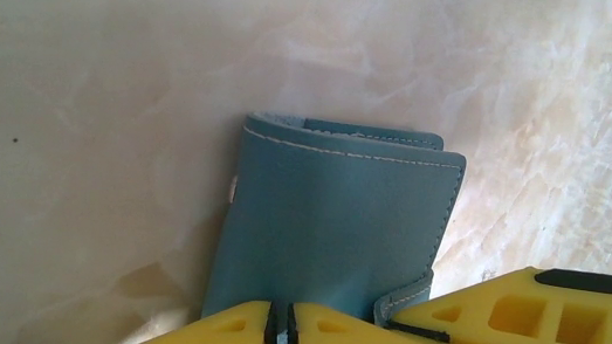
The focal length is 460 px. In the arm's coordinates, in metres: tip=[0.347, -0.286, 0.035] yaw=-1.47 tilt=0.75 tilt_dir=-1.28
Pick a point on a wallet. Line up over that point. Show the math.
Wallet: pixel (342, 205)
Spot straight below the gripper: (269, 314)
Offset right in the picture ≈ 0.018 m
Offset up in the picture ≈ 0.020 m
Picture right, in the arm's axes = (cos(yaw), sin(yaw)) = (cos(-1.47), sin(-1.47)) = (0.101, -0.995)
Picture up, in the arm's axes = (-sin(yaw), cos(yaw)) = (0.995, 0.101)
Move = offset right × picture right + offset up × picture up = 0.018 × (0.101, -0.995) + 0.020 × (0.995, 0.101) = (0.022, -0.016) m
Target = tip + move = (0.347, -0.286) + (0.022, -0.016) = (0.369, -0.302) m
Distance to move = √(0.022² + (-0.016)²) = 0.027 m
Lined up already (within 0.02 m)? 0.027 ≥ 0.02, so no
